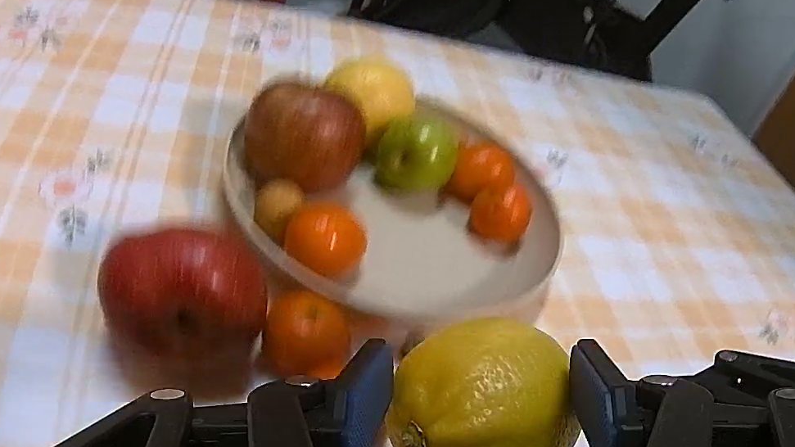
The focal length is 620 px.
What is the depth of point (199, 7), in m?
0.46
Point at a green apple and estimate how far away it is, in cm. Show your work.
Pixel: (417, 153)
Edges: (376, 152), (457, 152)
Size in pixels = 457 - 376 = 81 px
Real size: about 4.6 cm
Distance from the camera = focal length * real size / size in pixels = 620 * 4.6 / 81 = 35.2 cm
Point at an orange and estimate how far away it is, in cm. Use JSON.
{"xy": [306, 330], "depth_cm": 23.7}
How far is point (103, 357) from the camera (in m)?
0.22
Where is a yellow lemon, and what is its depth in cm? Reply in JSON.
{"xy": [481, 405], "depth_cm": 14.1}
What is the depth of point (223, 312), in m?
0.21
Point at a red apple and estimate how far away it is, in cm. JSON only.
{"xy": [301, 139], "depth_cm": 29.2}
